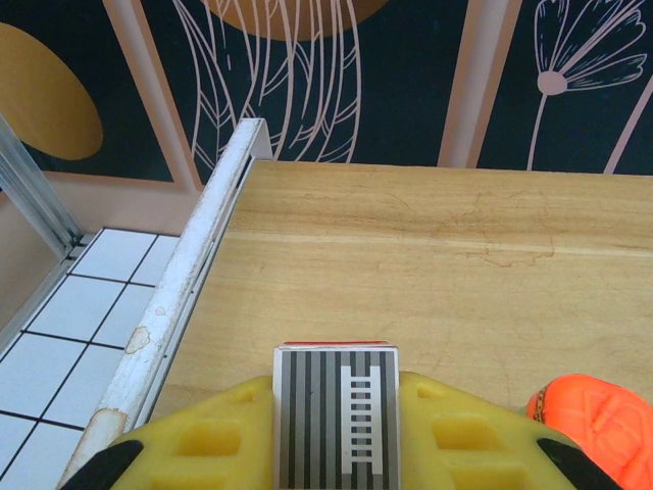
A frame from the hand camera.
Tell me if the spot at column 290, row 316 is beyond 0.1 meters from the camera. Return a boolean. true
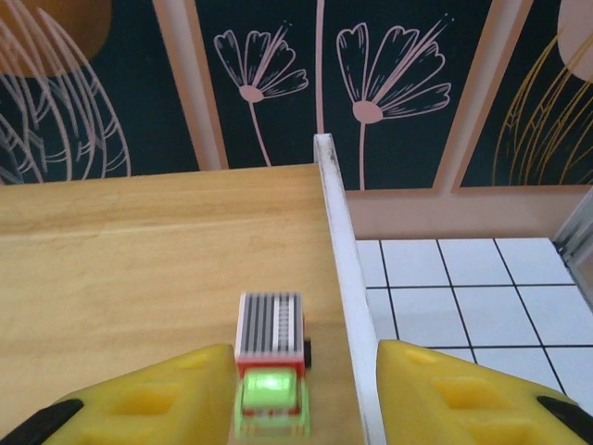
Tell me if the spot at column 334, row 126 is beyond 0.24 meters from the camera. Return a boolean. true
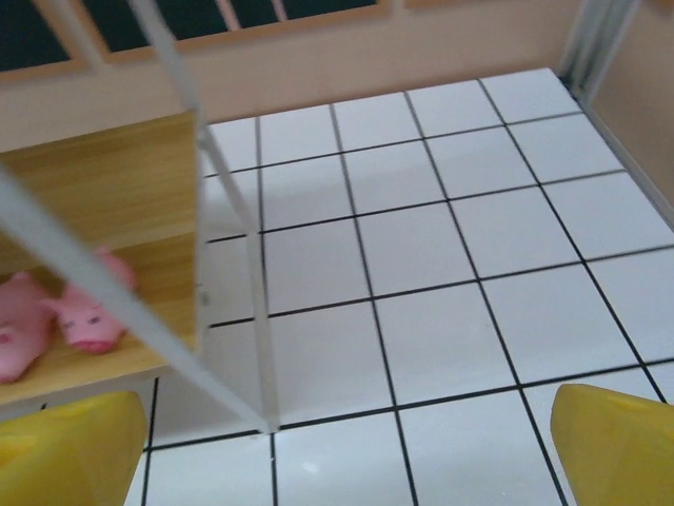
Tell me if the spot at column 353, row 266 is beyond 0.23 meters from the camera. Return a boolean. true
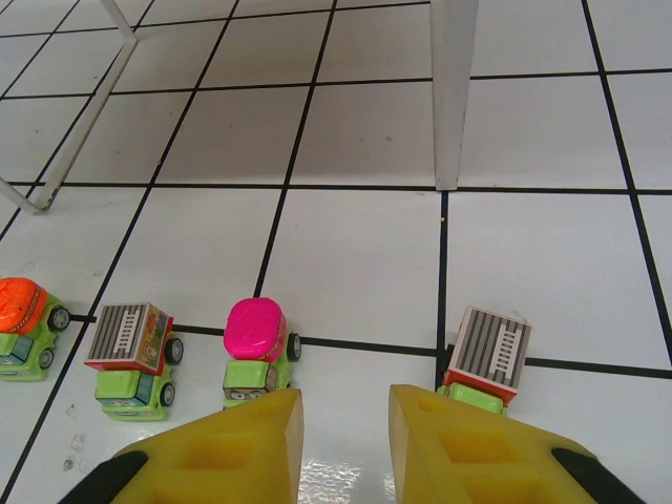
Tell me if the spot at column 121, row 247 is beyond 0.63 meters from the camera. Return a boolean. false
